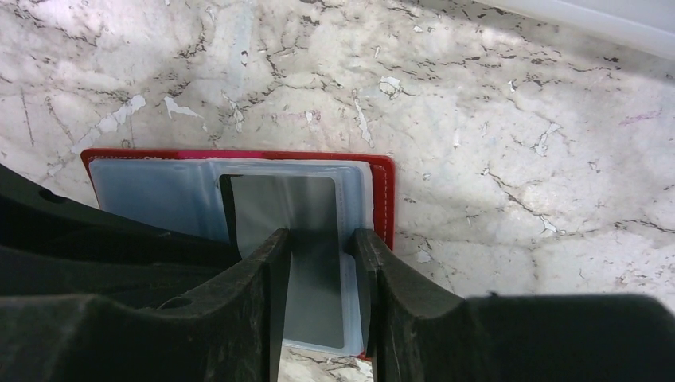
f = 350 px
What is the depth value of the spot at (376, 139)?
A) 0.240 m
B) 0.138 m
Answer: B
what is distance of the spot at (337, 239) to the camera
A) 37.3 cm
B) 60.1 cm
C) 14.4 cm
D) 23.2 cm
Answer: C
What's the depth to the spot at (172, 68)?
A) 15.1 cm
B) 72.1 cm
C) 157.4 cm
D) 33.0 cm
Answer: A
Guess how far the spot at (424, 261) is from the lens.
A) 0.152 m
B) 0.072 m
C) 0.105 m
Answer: A
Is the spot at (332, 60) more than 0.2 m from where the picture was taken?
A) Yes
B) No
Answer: B
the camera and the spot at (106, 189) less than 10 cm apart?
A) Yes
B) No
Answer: B
